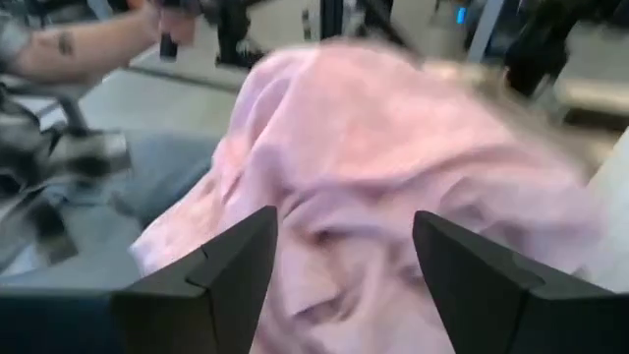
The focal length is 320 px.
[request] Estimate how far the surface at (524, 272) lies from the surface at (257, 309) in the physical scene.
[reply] 6.6 centimetres.
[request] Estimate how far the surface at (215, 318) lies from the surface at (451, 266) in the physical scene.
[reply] 5.9 centimetres.
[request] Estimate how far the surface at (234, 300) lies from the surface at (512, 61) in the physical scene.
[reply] 67.1 centimetres.
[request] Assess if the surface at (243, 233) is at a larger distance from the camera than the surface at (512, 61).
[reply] Nope.
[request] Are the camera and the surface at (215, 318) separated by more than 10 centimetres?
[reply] Nope.
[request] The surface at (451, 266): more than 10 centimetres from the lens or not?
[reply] Nope.
